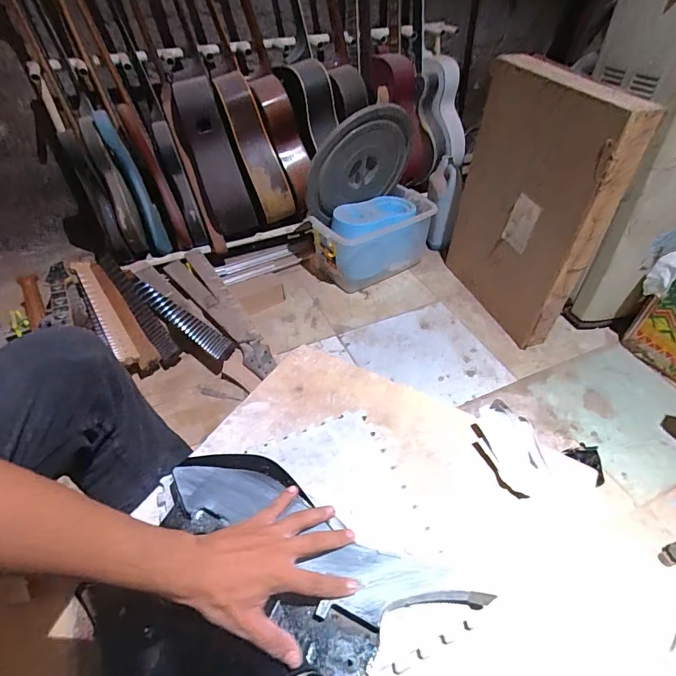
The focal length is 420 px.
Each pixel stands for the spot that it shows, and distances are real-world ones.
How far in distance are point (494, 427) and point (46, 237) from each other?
1760mm

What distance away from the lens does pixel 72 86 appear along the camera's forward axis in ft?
4.19

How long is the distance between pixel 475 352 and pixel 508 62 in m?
0.77

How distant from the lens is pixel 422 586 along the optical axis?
43.9 cm

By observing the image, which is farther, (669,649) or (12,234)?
(12,234)

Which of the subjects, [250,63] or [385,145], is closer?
[385,145]

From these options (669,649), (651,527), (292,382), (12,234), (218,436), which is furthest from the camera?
(12,234)

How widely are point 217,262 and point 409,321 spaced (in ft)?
2.51

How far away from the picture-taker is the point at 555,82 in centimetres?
95.3

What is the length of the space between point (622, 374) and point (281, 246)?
1232 mm

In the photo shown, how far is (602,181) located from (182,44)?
138.5 centimetres

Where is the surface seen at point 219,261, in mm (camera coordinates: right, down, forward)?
(-452, -290, 1587)

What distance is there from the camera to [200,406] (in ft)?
3.73

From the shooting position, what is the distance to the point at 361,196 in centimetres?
150.5

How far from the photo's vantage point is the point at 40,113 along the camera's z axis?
4.361ft

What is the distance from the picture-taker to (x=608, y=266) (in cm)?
118.2

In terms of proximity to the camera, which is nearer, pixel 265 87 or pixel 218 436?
pixel 218 436

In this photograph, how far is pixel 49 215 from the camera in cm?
156.2

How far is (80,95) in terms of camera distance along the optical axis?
1.29 metres

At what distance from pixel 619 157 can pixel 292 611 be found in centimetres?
100.7

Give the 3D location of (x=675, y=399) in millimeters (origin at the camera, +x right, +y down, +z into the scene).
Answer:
(918, 167, 1132)

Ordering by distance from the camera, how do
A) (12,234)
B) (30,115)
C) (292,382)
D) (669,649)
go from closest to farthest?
(292,382), (669,649), (30,115), (12,234)

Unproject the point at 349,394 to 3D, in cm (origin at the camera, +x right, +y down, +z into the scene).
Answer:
(1.9, 9.3, 67.9)
